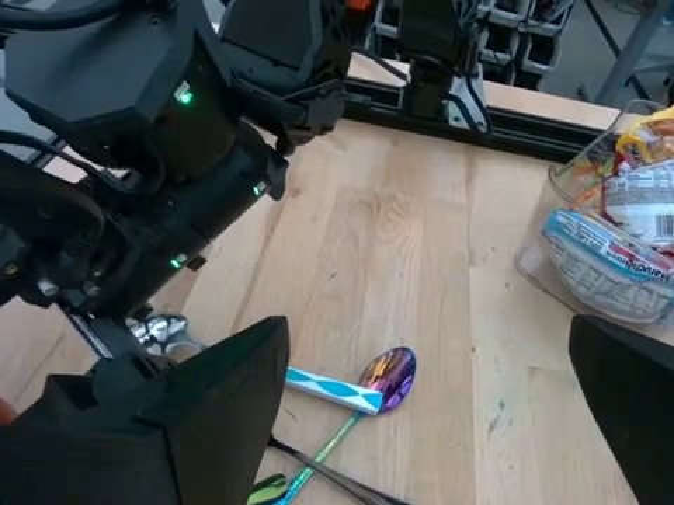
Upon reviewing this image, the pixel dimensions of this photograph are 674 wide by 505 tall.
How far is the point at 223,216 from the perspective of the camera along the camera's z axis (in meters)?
0.24

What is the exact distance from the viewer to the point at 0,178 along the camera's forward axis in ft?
0.58

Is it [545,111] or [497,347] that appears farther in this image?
[545,111]

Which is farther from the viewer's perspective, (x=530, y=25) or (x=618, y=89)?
(x=618, y=89)

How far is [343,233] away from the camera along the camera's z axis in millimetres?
441

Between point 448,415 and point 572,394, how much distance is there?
0.11 metres

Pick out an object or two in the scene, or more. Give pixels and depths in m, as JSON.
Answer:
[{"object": "purple spoon", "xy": [395, 373], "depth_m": 0.326}, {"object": "tub", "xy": [663, 211], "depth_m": 0.350}]

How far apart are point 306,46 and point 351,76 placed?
39.3cm

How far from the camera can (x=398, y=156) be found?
1.753ft

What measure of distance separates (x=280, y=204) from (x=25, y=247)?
28.5 cm

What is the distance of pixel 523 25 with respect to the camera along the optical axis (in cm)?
193.5

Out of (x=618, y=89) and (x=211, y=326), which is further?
(x=618, y=89)

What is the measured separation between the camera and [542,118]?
0.60 m

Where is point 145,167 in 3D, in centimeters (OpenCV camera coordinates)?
(-8.4, -3.8, 21.1)

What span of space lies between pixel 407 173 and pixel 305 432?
312 mm

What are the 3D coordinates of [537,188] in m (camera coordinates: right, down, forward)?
(0.238, -0.076, 0.519)

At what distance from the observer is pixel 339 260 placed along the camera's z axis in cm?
41.8

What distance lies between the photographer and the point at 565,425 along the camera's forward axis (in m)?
0.33
